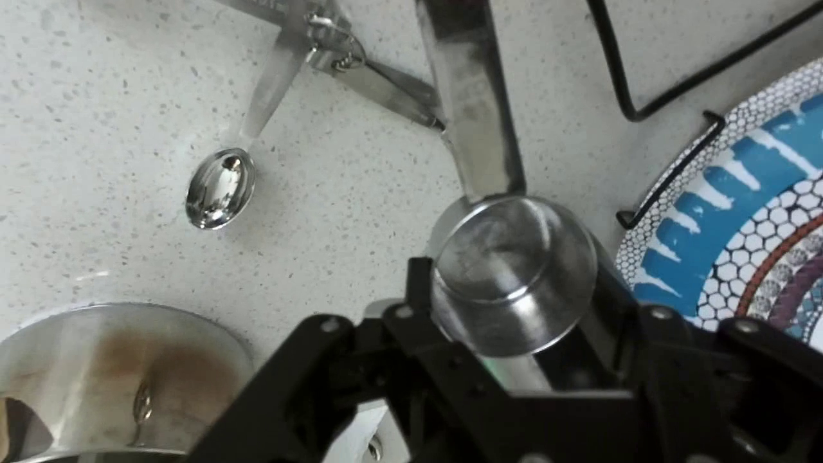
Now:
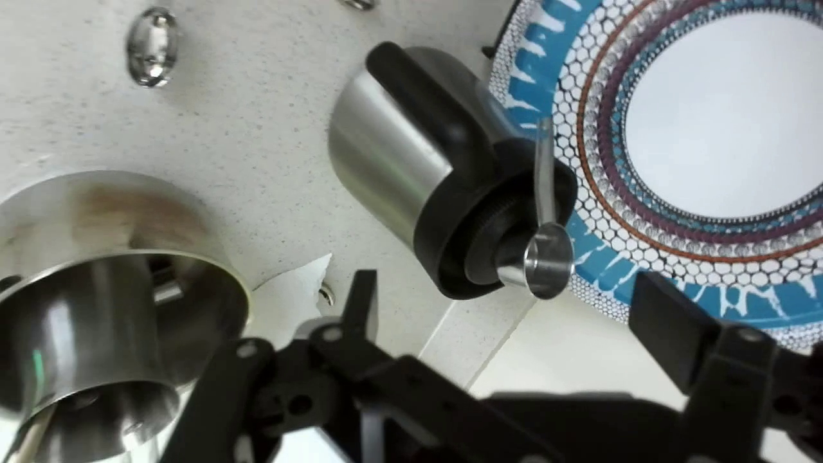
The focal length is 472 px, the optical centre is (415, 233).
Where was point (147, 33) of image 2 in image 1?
[216, 176]
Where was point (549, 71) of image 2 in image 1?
[702, 252]
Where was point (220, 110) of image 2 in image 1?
[288, 252]
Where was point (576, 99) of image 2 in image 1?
[736, 294]
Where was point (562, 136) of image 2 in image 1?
hidden
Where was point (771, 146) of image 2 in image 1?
out of view
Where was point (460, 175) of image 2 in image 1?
hidden
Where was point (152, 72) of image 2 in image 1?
[213, 215]
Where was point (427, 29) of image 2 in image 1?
[552, 186]
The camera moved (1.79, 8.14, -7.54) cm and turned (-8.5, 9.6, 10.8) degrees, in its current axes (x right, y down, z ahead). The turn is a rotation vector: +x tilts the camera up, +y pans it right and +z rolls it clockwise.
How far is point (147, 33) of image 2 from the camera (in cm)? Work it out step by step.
Match in image 1: (216, 176)
Lens distortion: small
With the camera's turn undone = (216, 176) rotated by (8.5, -9.6, -10.8) degrees = (93, 146)
Shift in y = 146 - 33 = 113 px
Pixels from centre = 146 - 233 = -87 px
Depth = (focal length · move down - pixels from centre · move ahead) / shift = (472 · 8.14 - (-87) · (-7.54)) / 113 = (3842.08 - 655.98) / 113 = 3186.1 / 113 = 28.2 cm
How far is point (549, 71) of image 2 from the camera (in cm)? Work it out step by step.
Match in image 1: (702, 252)
Lens distortion: small
With the camera's turn undone = (702, 252) rotated by (8.5, -9.6, -10.8) degrees = (598, 140)
Shift in y = 140 - 71 = 69 px
Pixels from centre = 140 - 233 = -93 px
Depth = (focal length · move down - pixels from centre · move ahead) / shift = (472 · 8.14 - (-93) · (-7.54)) / 69 = (3842.08 - 701.22) / 69 = 3140.86 / 69 = 45.5 cm
